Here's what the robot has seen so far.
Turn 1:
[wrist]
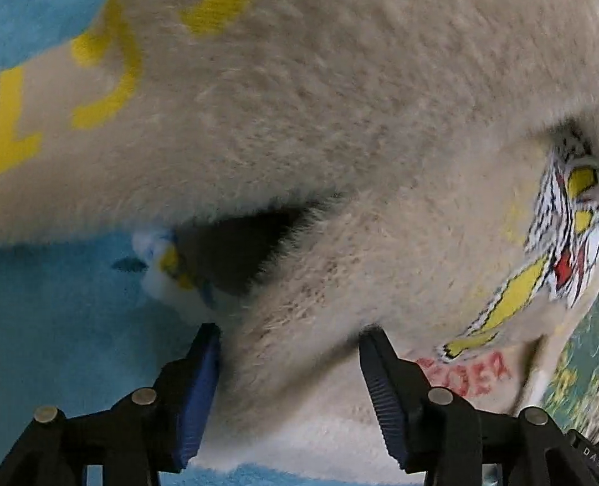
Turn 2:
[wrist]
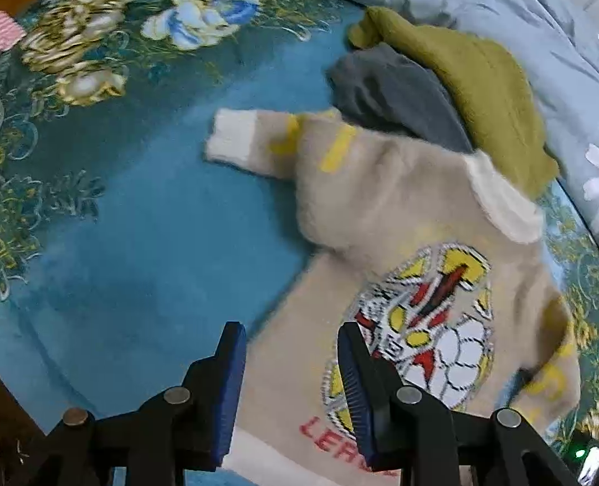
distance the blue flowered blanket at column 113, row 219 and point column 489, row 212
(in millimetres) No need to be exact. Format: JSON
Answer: {"result_mm": 433}
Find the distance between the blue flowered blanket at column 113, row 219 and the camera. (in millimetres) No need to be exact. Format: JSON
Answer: {"result_mm": 354}
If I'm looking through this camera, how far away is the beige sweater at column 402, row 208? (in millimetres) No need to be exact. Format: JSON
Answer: {"result_mm": 339}
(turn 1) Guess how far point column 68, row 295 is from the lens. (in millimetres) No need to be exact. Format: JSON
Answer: {"result_mm": 129}
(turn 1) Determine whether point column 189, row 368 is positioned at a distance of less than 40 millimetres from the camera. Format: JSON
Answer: {"result": false}
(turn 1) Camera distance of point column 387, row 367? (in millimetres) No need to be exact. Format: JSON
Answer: {"result_mm": 88}
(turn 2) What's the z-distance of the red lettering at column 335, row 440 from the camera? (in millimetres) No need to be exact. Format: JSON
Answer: {"result_mm": 315}
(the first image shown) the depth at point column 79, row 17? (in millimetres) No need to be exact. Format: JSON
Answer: {"result_mm": 120}
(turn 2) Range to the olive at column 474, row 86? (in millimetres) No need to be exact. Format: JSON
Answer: {"result_mm": 347}
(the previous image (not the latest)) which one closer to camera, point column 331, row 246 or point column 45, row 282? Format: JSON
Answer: {"result": "point column 331, row 246"}
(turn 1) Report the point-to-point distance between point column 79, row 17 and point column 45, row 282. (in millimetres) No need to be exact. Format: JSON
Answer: {"result_mm": 137}
